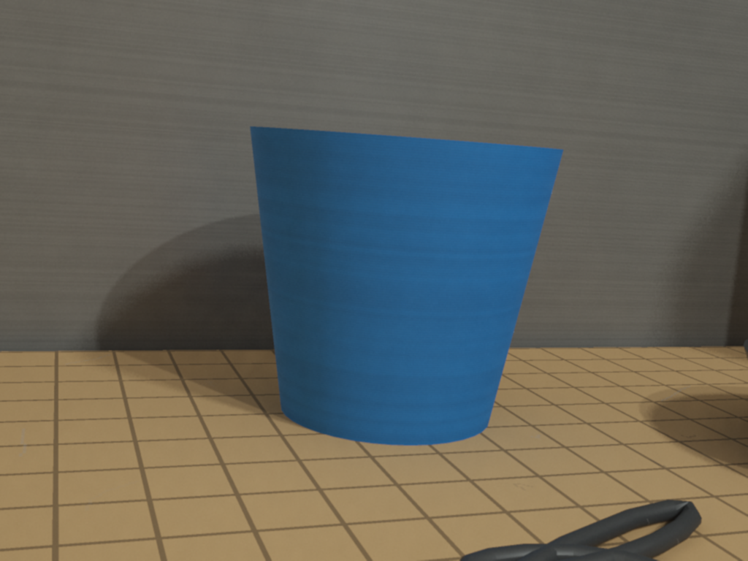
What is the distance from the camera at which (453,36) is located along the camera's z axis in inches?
13.40

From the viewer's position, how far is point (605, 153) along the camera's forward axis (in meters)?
0.371

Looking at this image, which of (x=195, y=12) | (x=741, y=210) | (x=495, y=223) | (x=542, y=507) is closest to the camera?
(x=542, y=507)

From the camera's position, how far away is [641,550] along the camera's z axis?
17.2cm

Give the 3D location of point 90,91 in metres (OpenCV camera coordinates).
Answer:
(-0.095, -0.063, 0.302)

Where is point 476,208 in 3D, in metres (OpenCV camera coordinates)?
(0.025, -0.017, 0.215)

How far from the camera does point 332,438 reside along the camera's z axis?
23.3cm

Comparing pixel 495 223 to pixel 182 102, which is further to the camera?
pixel 182 102

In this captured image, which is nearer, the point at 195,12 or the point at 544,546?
the point at 544,546

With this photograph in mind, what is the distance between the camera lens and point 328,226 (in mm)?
218

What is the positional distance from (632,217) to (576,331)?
2.11 inches

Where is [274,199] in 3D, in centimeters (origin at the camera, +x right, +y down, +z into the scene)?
(-2.5, -2.1, 22.9)

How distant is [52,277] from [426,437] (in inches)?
5.92

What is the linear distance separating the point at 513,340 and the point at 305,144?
181 millimetres

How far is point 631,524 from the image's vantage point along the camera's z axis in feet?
0.608

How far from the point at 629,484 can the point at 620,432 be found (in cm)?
4.3

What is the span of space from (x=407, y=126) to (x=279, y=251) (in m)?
0.125

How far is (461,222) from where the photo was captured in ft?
0.706

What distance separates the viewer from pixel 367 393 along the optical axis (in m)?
0.227

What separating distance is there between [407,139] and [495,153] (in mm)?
22

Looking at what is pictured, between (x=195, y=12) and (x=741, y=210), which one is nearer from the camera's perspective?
(x=195, y=12)

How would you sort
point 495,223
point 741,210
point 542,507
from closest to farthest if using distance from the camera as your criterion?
point 542,507 < point 495,223 < point 741,210

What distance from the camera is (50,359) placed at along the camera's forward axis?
0.289 meters
